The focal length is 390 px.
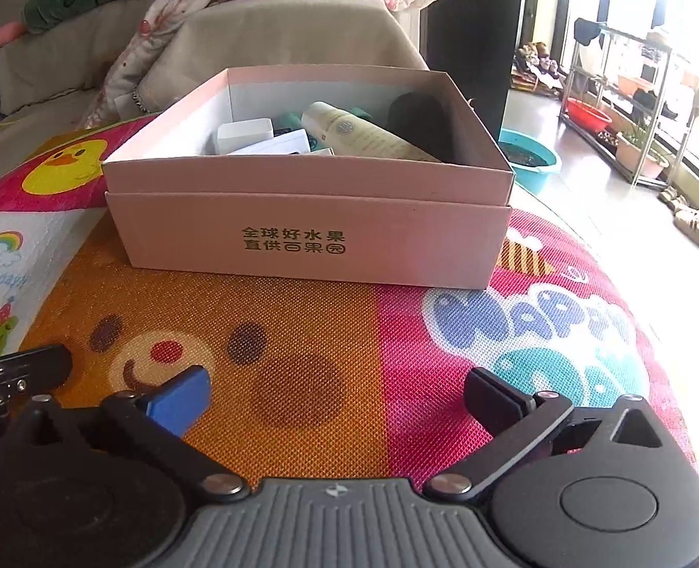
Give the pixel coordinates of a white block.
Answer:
(245, 135)

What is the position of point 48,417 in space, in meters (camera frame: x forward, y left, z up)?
(0.065, 0.069, -0.031)

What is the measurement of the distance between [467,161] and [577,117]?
8.176 ft

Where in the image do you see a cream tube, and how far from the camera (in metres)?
(363, 133), 0.244 metres

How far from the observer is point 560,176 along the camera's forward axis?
1.51m

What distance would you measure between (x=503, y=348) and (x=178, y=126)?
0.24m

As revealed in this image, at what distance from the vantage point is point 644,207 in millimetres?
1391

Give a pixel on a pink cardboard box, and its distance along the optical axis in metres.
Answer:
(311, 238), 0.177 metres

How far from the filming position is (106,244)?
215mm

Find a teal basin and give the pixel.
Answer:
(533, 157)

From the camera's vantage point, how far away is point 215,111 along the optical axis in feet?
0.93

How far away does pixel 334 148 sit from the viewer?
9.91 inches

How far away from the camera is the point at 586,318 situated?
0.18 meters

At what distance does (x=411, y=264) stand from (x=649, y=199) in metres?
1.98

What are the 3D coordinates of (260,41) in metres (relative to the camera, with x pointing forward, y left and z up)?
(0.374, 0.100, 0.279)

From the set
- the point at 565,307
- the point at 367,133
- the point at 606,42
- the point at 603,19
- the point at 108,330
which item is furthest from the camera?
the point at 603,19

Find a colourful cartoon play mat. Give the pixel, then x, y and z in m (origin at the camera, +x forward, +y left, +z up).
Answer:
[311,344], at (0.168, 0.017, -0.026)

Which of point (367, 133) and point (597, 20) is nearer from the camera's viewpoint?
point (367, 133)

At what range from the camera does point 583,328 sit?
17.9 centimetres

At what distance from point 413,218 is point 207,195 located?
0.09 metres

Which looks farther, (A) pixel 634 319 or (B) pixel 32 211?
(B) pixel 32 211

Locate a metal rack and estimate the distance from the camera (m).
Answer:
(638, 100), 1.388 m

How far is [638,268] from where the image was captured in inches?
42.76
